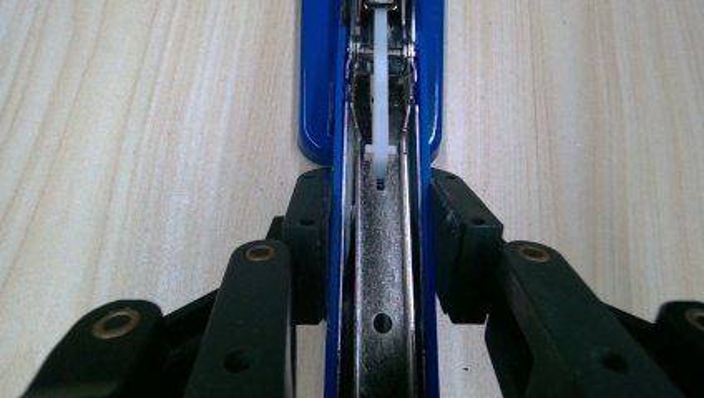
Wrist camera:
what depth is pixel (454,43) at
14.3 centimetres

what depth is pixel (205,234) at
11.7 centimetres

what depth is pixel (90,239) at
11.4 centimetres

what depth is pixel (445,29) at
14.4 centimetres

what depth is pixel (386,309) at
7.4 centimetres

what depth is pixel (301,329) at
10.6 centimetres

